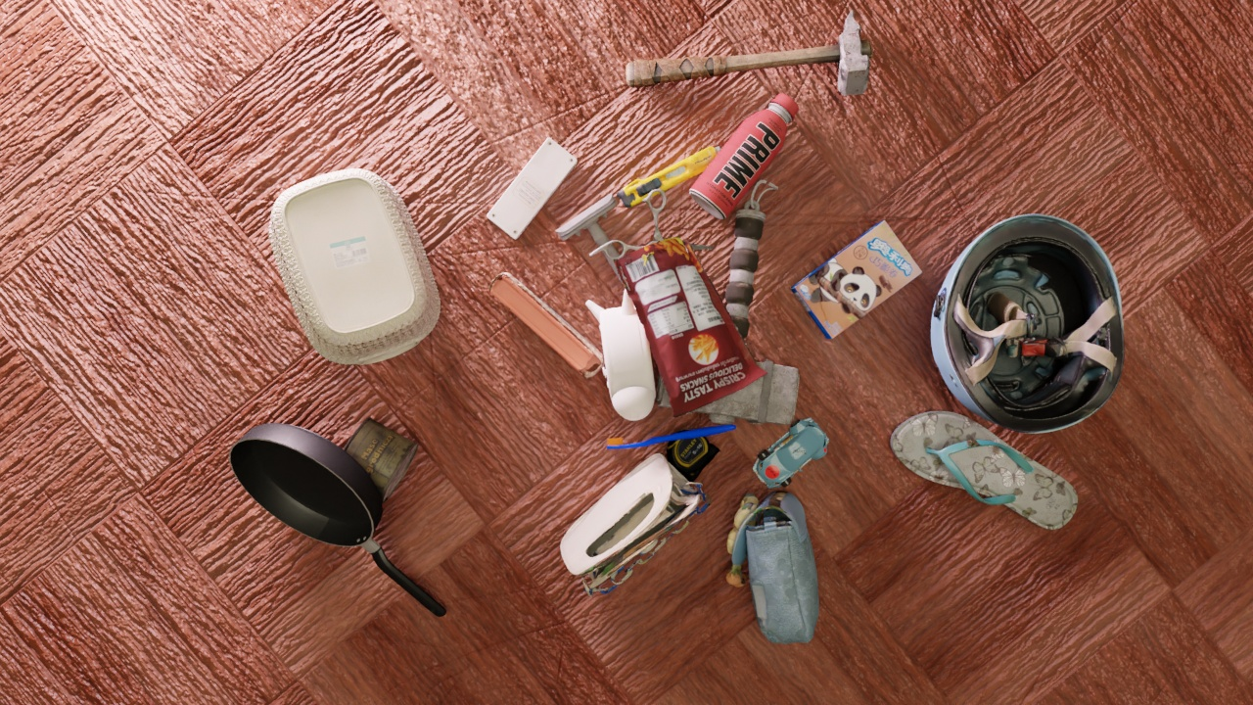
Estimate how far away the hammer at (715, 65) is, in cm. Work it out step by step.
Edges: (626, 83), (860, 28)
Physical size across the view ≈ 31.4 cm
Apparent size = √((860 - 626)² + (83 - 28)²) = 240 px
Focal length ≈ 900 px
Distance from the camera = focal length × physical size / apparent size = 900 × 31.4 / 240 = 117.8 cm
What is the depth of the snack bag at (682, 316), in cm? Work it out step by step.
Edges: (659, 240), (720, 398)
Physical size across the view ≈ 20.9 cm
Apparent size = √((720 - 659)² + (398 - 240)²) = 169 px
Distance from the camera = focal length × physical size / apparent size = 900 × 20.9 / 169 = 111.3 cm
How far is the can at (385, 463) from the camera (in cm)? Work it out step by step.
Edges: (349, 439), (403, 477)
Physical size across the view ≈ 8.7 cm
Apparent size = √((403 - 349)² + (477 - 439)²) = 66 px
Distance from the camera = focal length × physical size / apparent size = 900 × 8.7 / 66 = 118.6 cm
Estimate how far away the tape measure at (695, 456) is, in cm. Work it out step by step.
Edges: (668, 443), (700, 473)
Physical size across the view ≈ 6.0 cm
Apparent size = √((700 - 668)² + (473 - 443)²) = 44 px
Distance from the camera = focal length × physical size / apparent size = 900 × 6.0 / 44 = 122.7 cm
